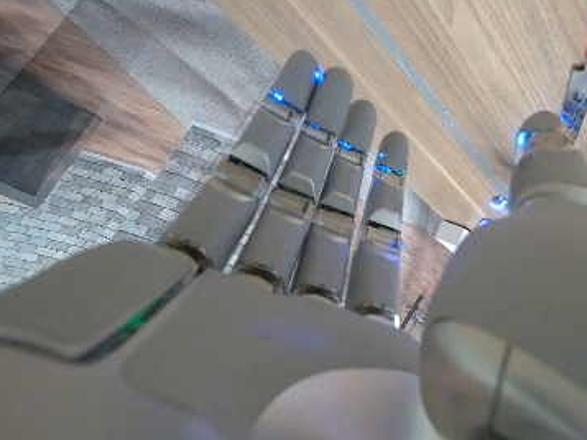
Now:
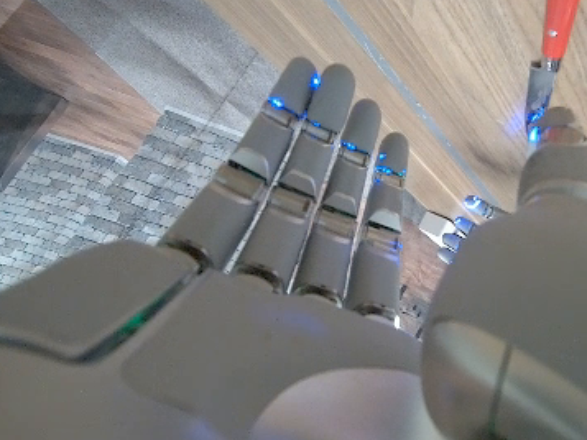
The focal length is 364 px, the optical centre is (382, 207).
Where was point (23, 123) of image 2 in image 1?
[59, 141]
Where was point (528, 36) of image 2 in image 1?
[572, 40]
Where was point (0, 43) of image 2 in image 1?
[38, 64]
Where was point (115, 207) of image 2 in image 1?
[143, 222]
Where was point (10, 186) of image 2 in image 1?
[45, 202]
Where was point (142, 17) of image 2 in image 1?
[171, 35]
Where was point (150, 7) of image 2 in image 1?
[179, 26]
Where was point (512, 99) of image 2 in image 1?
[547, 103]
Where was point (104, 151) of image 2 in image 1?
[133, 167]
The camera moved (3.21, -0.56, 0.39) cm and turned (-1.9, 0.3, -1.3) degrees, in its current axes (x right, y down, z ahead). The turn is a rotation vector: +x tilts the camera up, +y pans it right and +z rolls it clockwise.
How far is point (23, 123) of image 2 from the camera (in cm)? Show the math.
Match in image 1: (59, 141)
Lens distortion: small, but non-square pixels can throw off triangulation
Depth ~ 41.9 cm
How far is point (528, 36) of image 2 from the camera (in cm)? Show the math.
Match in image 1: (572, 40)
Lens distortion: small, but non-square pixels can throw off triangulation
Depth ~ 23.0 cm
